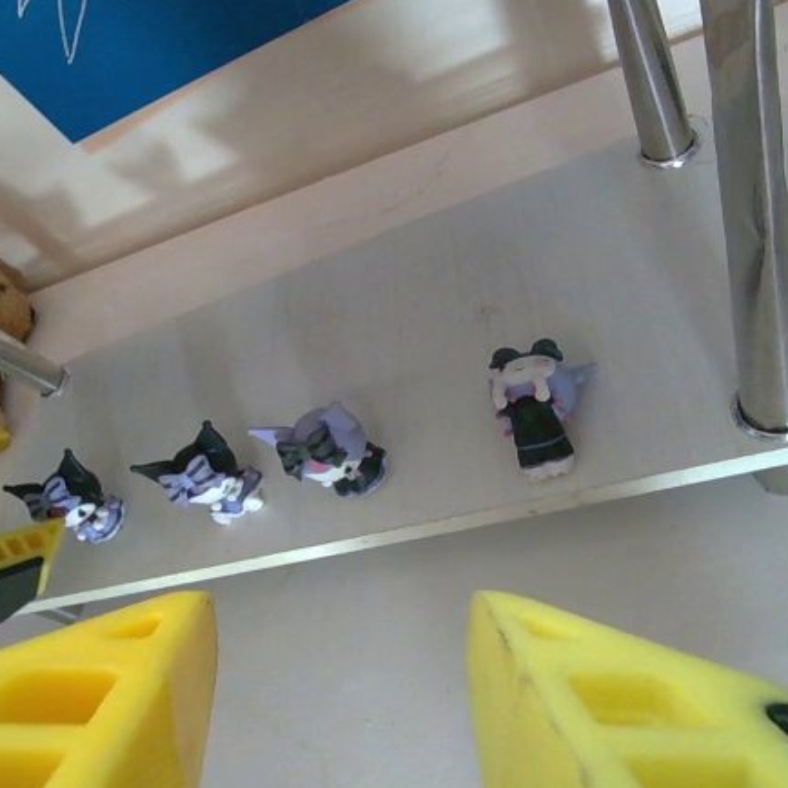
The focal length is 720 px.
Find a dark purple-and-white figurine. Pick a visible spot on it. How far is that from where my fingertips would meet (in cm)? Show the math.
Where the fingertips would meet: at (342, 627), depth ≈ 9.4 cm
Dark purple-and-white figurine: at (325, 449), depth ≈ 32.3 cm
Ahead = object depth - fingertip depth = 32.3 - 9.4 = 22.9 cm
Right of the fingertips ≈ -0.4 cm
Down from the fingertips ≈ 0.1 cm
Distance = √(ahead² + right² + down²) = √(22.9² + (-0.4)² + 0.1²) = 22.9 cm
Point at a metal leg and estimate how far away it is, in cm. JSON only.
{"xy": [669, 140], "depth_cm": 35.7}
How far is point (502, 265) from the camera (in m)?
0.39
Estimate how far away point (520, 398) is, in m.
0.30
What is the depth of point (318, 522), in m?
0.36
